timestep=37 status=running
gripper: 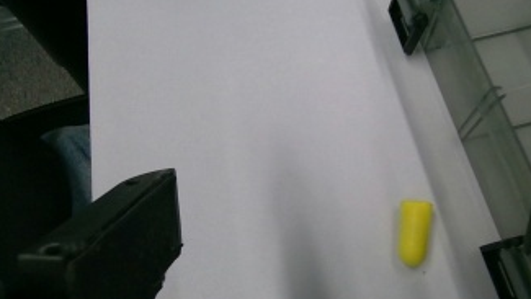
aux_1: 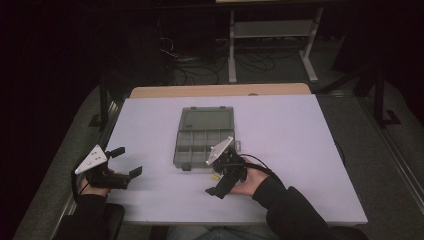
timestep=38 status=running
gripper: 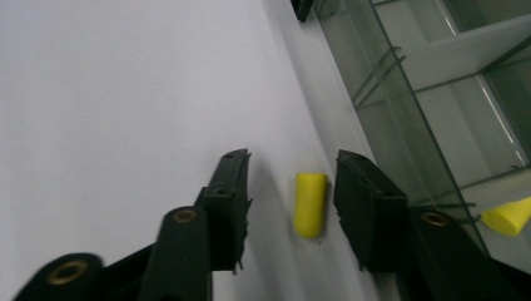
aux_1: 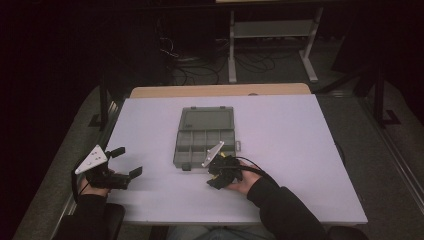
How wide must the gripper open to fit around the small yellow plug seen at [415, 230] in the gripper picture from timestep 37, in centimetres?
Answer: 1.3 cm
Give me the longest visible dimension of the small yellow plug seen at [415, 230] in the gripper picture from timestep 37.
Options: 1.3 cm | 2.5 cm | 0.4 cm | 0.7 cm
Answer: 2.5 cm
